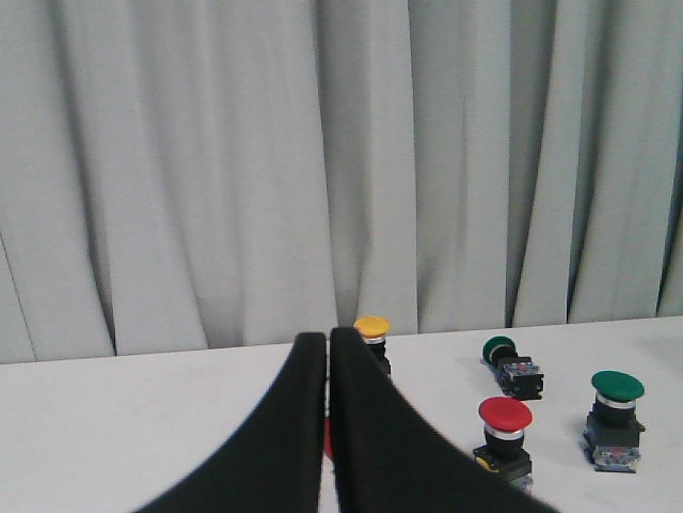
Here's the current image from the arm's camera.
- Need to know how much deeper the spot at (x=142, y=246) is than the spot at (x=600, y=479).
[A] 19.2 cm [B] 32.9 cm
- A
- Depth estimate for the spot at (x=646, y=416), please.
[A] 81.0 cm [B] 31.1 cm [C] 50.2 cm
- C
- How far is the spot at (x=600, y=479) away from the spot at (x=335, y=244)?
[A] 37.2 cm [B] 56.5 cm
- A
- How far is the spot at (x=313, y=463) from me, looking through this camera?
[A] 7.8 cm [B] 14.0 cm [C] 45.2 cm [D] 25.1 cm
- A
